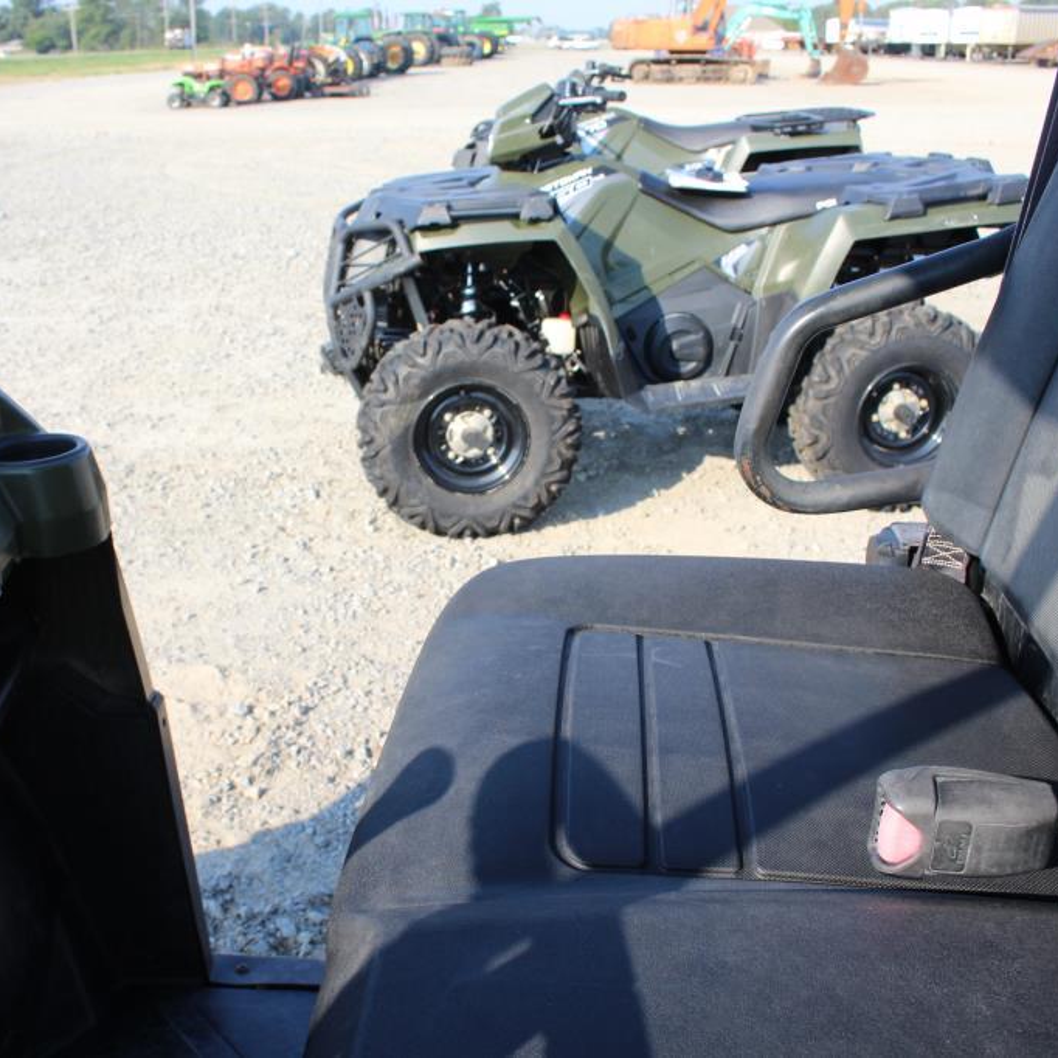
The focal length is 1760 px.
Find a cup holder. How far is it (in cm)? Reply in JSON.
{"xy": [50, 490], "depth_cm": 116.2}
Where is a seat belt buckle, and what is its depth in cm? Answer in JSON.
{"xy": [978, 824], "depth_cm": 110.8}
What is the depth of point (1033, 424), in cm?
132.4
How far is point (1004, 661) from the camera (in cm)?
135.3
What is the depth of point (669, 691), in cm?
130.4
